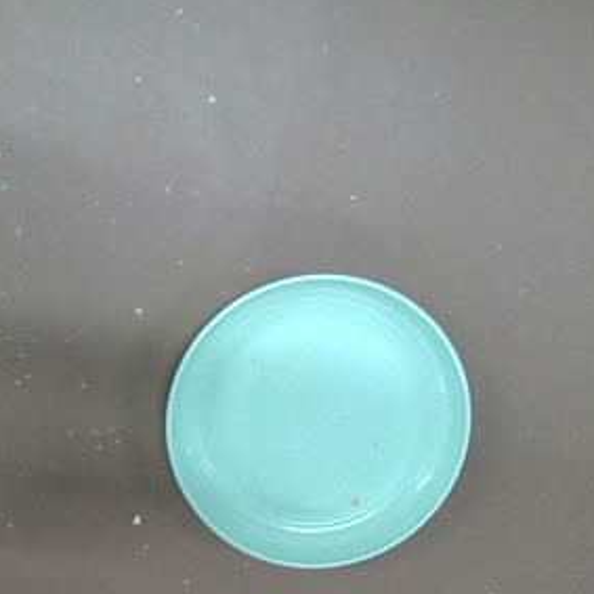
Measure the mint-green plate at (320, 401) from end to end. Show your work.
Actual size ≈ 19.8 cm
Edge pixels: (166, 421), (469, 421)
Size in pixels = 469 - 166 = 303 px
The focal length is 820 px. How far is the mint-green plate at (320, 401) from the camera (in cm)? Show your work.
Depth = focal length * actual size / size in pixels = 820 * 19.8 / 303 = 53.6 cm
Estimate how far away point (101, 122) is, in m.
0.514
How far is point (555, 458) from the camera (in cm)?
55.8
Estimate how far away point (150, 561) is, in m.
0.573
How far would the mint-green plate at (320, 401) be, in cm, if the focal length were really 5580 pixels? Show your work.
Depth = focal length * actual size / size in pixels = 5580 * 19.8 / 303 = 364.6 cm
